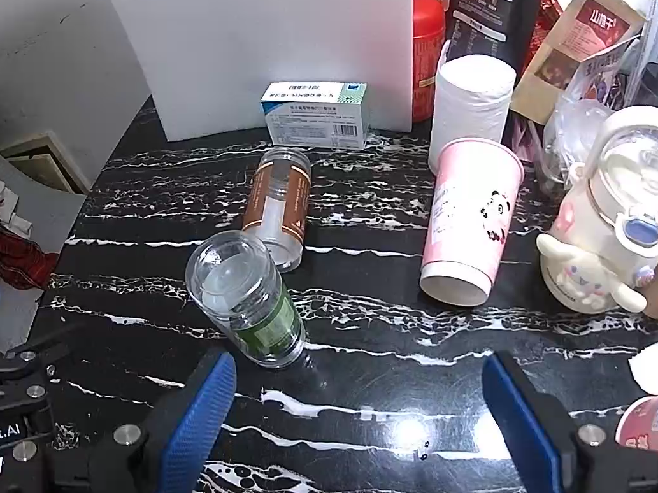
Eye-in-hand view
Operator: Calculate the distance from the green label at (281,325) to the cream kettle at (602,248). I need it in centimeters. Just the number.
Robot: 24.5
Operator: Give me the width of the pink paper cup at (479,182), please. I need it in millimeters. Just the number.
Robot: 71
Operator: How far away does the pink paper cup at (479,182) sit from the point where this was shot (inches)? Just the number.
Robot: 13.0
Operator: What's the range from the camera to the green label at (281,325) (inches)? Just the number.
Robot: 10.7
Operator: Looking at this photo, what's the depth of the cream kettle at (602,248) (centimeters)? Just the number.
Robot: 25.3
